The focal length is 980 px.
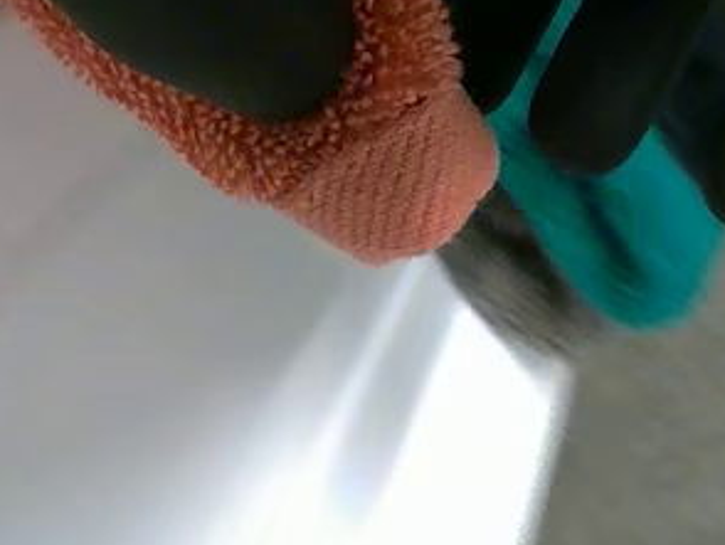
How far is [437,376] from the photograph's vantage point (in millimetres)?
237

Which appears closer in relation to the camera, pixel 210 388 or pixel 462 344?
pixel 210 388

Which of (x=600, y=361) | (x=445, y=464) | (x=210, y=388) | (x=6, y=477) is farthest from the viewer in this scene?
(x=600, y=361)

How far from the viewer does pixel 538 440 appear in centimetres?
25.5

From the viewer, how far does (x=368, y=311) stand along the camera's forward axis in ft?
0.751

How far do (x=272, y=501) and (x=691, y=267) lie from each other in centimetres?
10.5

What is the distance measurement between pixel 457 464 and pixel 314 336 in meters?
0.048

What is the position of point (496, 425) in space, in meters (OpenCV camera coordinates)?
(0.034, 0.038, 0.245)

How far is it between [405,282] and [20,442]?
0.104m

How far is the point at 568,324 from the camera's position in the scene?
0.254m

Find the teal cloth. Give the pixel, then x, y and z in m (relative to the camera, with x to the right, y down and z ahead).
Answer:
[632,237], at (0.061, -0.008, 0.215)

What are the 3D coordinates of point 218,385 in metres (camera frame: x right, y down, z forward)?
(-0.027, 0.021, 0.192)

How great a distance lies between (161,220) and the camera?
199 millimetres

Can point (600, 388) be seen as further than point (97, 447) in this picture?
Yes

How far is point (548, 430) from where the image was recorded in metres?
0.259

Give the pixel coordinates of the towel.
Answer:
[385,146]

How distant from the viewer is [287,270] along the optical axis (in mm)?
217

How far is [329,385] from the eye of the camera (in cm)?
21.1

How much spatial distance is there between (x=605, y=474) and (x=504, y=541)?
765mm
